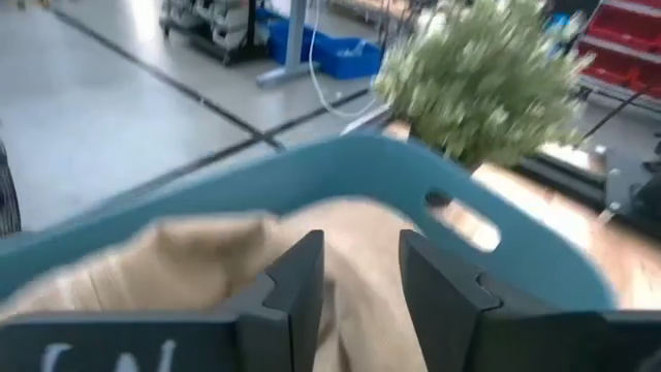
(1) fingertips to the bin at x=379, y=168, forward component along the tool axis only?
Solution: 0.142m.
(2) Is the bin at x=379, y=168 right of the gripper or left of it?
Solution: Right.
